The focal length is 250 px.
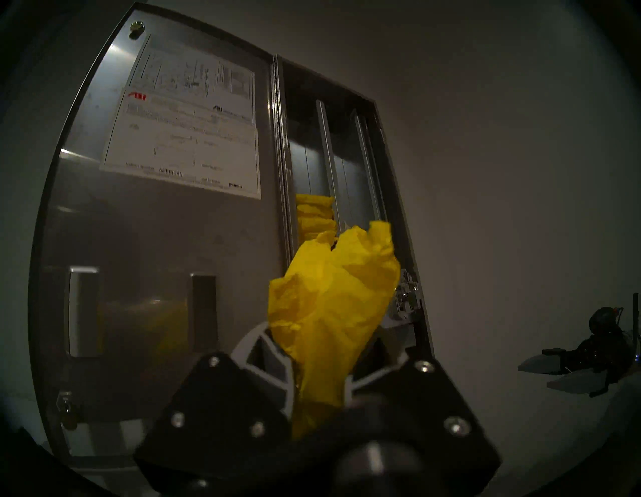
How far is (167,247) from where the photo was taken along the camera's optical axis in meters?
0.26

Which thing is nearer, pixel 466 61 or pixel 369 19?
pixel 466 61

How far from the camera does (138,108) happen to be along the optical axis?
271mm

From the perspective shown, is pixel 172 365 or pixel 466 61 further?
pixel 466 61

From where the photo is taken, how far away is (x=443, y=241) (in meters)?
0.71

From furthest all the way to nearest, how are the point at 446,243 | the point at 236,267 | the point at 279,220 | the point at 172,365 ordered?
1. the point at 446,243
2. the point at 279,220
3. the point at 236,267
4. the point at 172,365

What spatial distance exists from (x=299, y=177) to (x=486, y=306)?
609 millimetres

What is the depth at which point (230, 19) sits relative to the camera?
1.695 ft

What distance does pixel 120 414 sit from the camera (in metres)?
0.18

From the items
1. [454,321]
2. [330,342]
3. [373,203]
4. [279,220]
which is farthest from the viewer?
[454,321]

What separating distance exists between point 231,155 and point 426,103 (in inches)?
29.73

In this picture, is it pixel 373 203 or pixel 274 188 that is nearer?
pixel 274 188

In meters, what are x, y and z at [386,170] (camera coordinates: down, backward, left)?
(-0.186, -0.566, -0.160)

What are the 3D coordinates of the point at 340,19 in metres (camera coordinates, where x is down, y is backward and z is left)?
(-0.934, -0.841, -0.085)

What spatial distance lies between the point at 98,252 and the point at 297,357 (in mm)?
254

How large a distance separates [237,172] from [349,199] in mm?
295

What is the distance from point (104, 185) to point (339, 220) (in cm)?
35.6

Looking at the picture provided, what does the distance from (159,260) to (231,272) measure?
8.5 centimetres

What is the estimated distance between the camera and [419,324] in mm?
473

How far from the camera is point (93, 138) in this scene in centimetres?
22.7

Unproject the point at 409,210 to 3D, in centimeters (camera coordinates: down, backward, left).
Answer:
(-10.6, -64.8, -24.2)

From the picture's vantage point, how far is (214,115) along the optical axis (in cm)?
34.7

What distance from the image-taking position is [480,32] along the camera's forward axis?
0.63m
